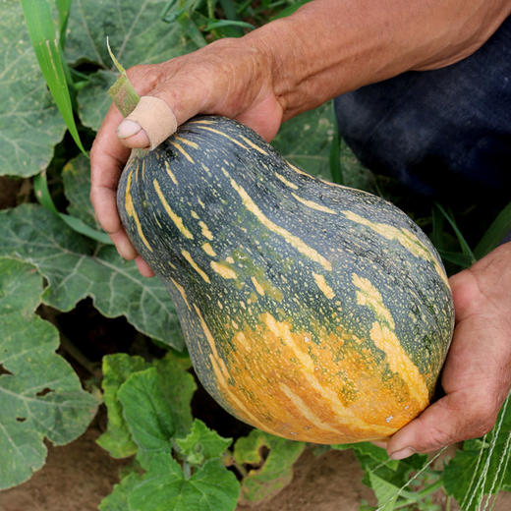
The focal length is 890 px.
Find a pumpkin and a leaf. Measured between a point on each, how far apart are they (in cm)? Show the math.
Pumpkin: pixel (288, 284), depth ≈ 55.1 cm
Leaf: pixel (157, 406), depth ≈ 71.0 cm
Offset in the image plane ≈ 14.1 cm
Depth offset = 71.0 - 55.1 = 15.9 cm
Straight-line distance = √(offset in the image plane² + depth offset²) = √(14.1² + 15.9²) = 21.3 cm
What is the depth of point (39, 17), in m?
0.617
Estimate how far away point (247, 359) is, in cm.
56.2
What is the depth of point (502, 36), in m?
0.697
